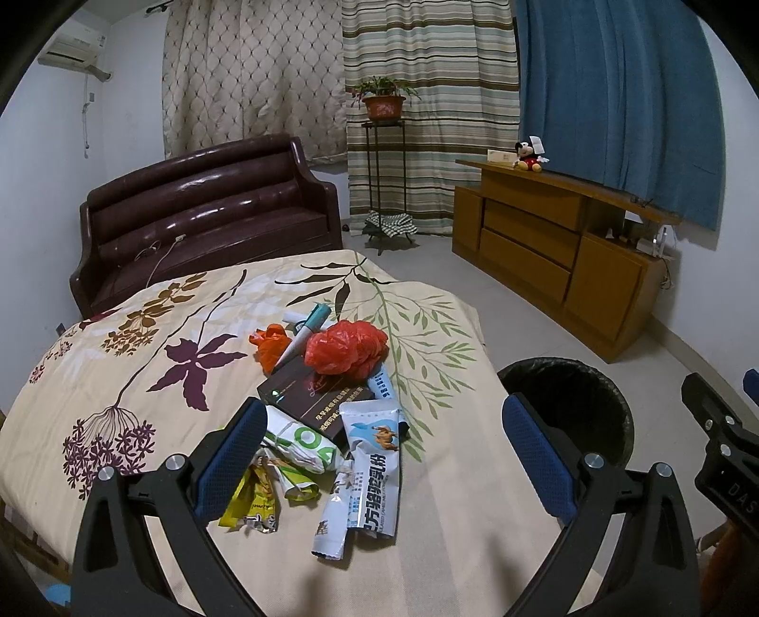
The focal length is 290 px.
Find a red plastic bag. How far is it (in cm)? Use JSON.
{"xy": [351, 348], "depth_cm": 22.7}
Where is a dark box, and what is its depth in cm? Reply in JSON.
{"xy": [309, 397], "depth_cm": 22.3}
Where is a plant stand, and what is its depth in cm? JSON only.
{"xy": [373, 230], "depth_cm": 207.2}
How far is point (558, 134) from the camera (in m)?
1.31
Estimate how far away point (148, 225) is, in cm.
149.6
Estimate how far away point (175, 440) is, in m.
0.20
